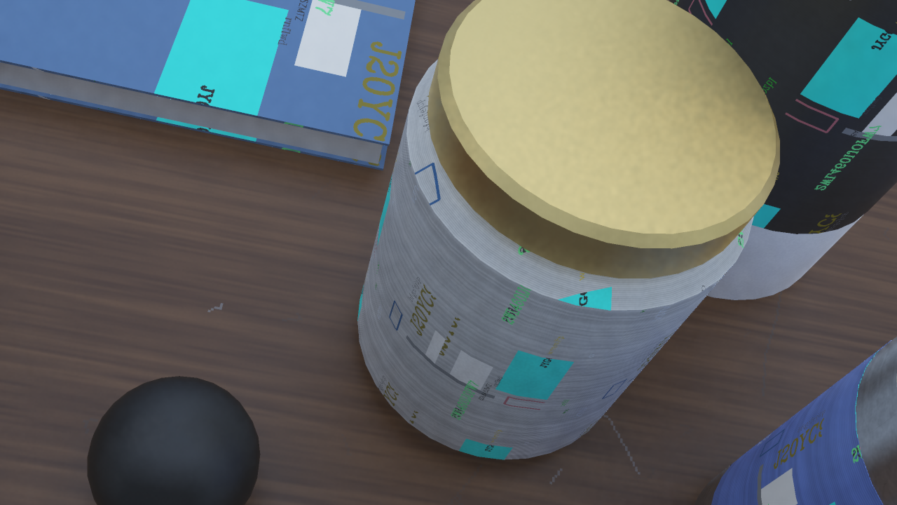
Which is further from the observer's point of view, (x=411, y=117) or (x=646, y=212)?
(x=411, y=117)

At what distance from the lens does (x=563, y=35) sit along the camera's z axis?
0.198m

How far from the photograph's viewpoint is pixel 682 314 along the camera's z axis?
202 mm

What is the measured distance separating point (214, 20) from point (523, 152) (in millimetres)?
173

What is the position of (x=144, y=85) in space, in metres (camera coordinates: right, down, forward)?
(-0.096, -0.052, 0.290)

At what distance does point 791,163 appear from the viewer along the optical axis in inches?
9.94

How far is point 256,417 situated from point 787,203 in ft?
0.532

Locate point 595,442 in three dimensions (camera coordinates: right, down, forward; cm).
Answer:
(4.3, 5.6, 27.0)

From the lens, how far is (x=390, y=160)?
31.2 centimetres

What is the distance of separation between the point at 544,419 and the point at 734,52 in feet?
0.325

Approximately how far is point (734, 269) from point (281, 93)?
0.157 m

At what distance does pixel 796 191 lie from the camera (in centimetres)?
26.1

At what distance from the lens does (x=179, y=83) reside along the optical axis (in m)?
0.293

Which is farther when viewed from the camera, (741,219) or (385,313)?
(385,313)

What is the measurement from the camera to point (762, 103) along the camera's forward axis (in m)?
0.200

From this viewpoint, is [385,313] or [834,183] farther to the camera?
[834,183]

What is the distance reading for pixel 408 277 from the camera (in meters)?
0.213

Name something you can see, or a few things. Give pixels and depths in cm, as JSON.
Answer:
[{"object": "ball", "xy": [174, 447], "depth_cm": 20.4}]
